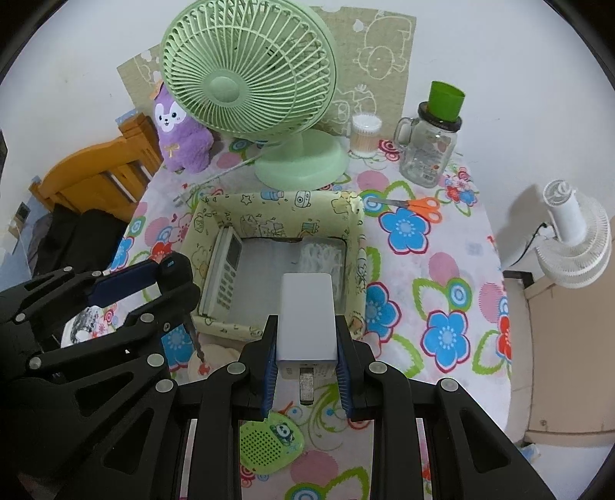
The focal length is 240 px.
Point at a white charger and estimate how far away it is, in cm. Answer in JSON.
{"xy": [306, 348], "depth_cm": 9.1}
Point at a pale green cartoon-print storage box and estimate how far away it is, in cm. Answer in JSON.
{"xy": [268, 214], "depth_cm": 27.6}
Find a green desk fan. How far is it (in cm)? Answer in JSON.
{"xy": [250, 68], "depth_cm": 15.8}
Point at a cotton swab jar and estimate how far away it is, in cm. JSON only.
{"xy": [366, 125], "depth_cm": 34.7}
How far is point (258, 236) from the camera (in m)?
0.316
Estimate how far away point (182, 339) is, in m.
0.286
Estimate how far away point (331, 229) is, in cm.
29.1
